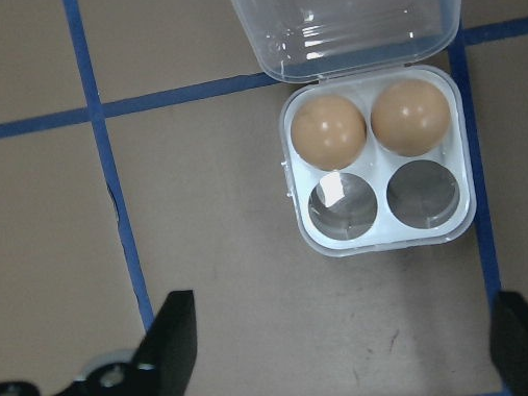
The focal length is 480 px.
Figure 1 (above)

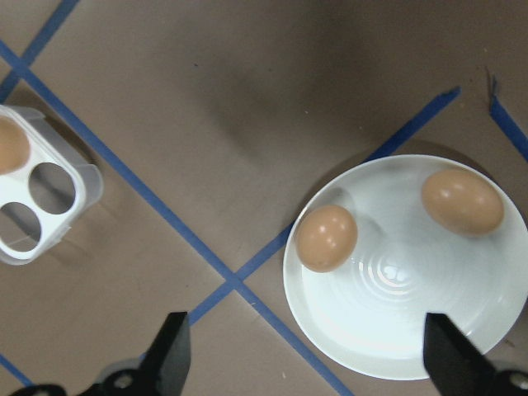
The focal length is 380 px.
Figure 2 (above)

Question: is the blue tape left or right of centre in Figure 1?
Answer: left

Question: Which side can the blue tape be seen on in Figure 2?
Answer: left

